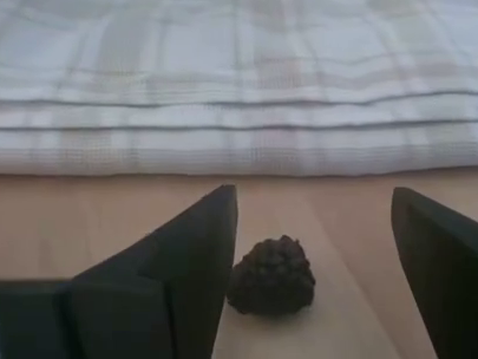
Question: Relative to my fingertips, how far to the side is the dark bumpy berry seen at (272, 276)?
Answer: Something like 1.3 cm to the left.

